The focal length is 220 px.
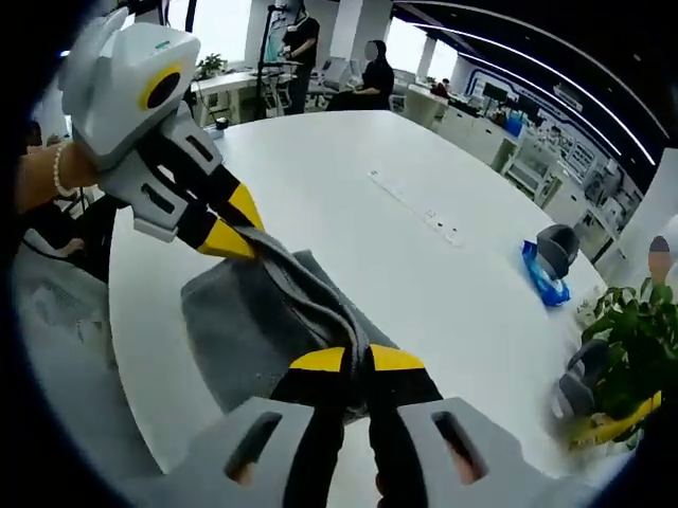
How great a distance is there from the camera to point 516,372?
9.02 inches

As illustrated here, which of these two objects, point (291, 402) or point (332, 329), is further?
point (332, 329)

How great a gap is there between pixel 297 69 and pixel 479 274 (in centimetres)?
240.8

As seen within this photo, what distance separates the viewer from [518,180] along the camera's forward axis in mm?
1815

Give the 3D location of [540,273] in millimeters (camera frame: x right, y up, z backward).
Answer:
(407, -58, -349)

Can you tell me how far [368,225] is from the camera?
37.7cm

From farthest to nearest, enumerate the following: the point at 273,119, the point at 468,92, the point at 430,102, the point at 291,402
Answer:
the point at 468,92
the point at 430,102
the point at 273,119
the point at 291,402

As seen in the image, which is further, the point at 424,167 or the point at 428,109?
the point at 428,109

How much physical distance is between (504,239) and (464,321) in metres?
0.281

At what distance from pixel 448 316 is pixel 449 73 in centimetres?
690.8

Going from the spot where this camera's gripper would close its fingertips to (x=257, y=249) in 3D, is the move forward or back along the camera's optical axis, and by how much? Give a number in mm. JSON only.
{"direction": "forward", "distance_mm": 28}

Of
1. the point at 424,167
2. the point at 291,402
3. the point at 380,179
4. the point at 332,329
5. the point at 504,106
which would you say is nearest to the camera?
the point at 291,402

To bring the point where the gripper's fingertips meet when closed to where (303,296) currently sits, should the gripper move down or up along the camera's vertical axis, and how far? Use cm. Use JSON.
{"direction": "up", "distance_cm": 2.3}

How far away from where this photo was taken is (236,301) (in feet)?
0.748

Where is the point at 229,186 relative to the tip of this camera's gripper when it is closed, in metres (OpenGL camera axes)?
(-0.102, 0.100, -0.018)

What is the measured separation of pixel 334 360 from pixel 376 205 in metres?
0.356

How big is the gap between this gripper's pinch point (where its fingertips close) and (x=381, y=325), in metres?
0.143

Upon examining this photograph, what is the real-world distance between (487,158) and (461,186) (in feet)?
6.767

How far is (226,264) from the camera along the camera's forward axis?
249 millimetres

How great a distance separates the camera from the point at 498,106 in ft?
11.963

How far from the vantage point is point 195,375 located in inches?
6.68

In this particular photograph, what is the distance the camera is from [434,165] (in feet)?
2.026

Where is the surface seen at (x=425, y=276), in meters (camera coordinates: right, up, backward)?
(0.113, -0.045, -0.325)

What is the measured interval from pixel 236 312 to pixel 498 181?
88.4 centimetres

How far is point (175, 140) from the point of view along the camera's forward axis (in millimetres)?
106

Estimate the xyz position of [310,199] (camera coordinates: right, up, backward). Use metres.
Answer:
(-0.073, 0.086, -0.397)

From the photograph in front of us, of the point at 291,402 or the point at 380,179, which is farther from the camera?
the point at 380,179
